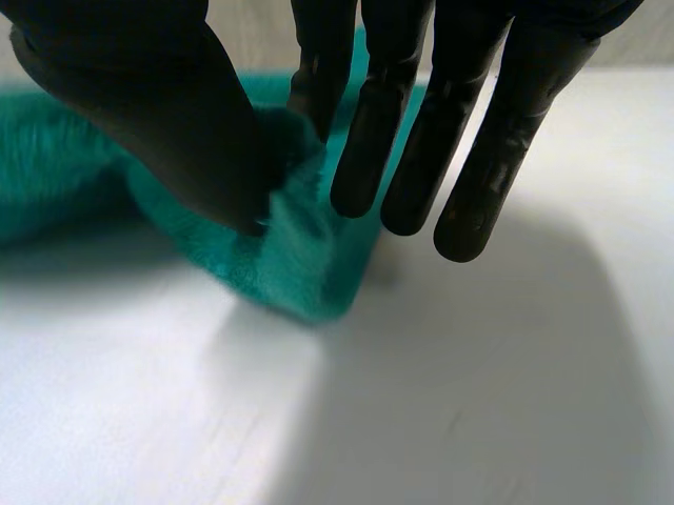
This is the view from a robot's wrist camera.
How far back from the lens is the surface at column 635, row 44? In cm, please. 48.8
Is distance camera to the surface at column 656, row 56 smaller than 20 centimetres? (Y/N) N.
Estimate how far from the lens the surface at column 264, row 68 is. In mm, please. 607
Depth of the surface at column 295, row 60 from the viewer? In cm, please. 59.1
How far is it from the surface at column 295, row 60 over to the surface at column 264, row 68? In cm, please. 4.9
